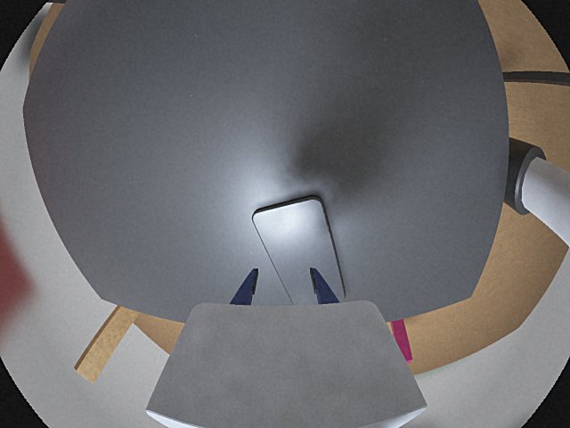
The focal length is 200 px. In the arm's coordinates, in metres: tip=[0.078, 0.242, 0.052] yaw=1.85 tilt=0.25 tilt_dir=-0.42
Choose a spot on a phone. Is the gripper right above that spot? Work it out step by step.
Phone: pixel (300, 246)
Where the gripper would land: (290, 242)
Error right in the image ≈ 0.010 m
Error up in the image ≈ -0.003 m
Image right, in the arm's axes = (cos(yaw), sin(yaw)) = (cos(1.85), sin(1.85)) = (-0.276, 0.961)
Image up, in the arm's axes = (-sin(yaw), cos(yaw)) = (-0.961, -0.276)
Move = error right * image right + error up * image up = 0.010 * (-0.276, 0.961) + (-0.003) * (-0.961, -0.276) = (0.000, 0.010) m
New position = tip + move = (0.078, 0.242) + (0.000, 0.010) = (0.078, 0.252) m
Length of the move = sqrt(0.000^2 + 0.010^2) = 0.010 m
Lined up (within 0.02 m)? 0.010 < 0.02, so yes
